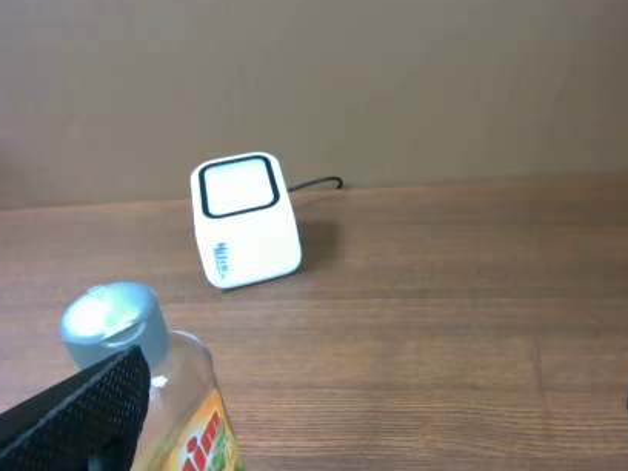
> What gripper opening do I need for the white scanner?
around 86 mm
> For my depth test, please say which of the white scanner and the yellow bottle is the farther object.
the white scanner
